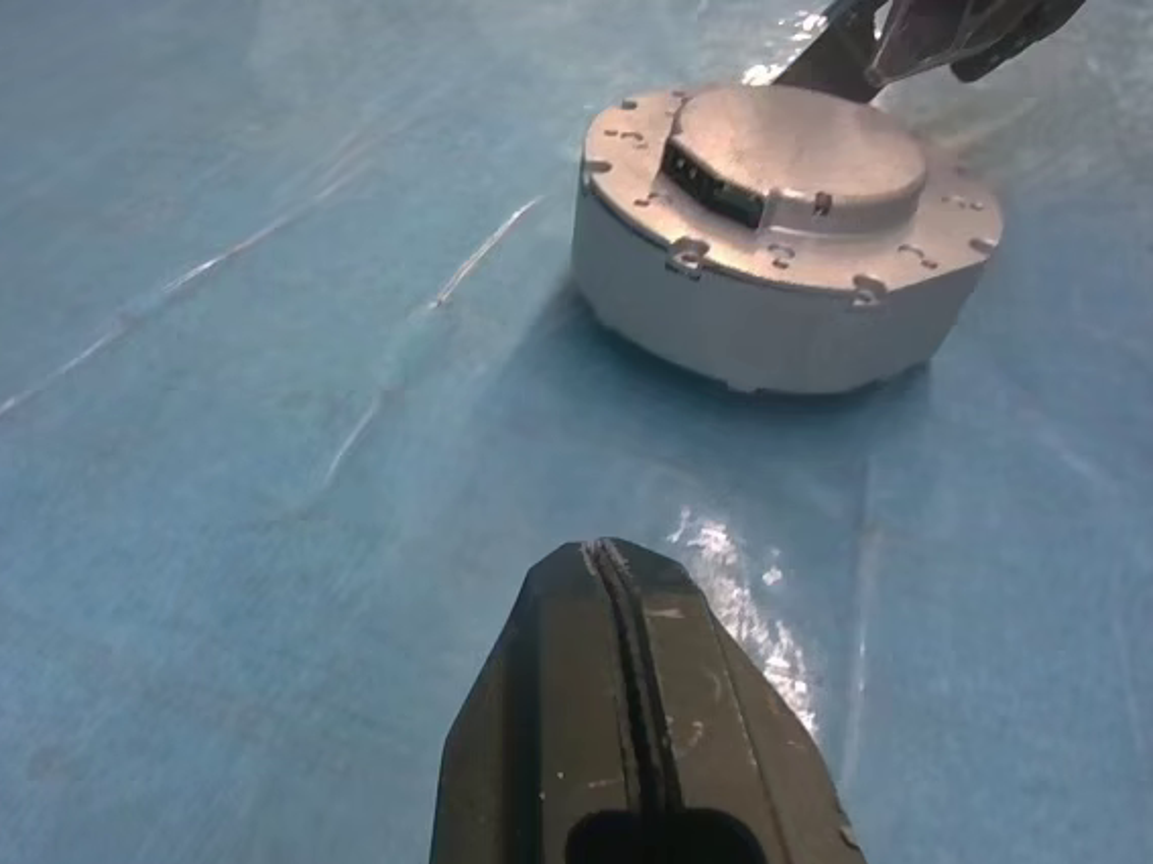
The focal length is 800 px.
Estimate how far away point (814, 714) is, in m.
0.137
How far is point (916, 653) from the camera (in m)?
0.146
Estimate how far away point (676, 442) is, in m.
0.182
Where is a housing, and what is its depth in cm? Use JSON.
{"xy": [747, 305], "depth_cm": 16.3}
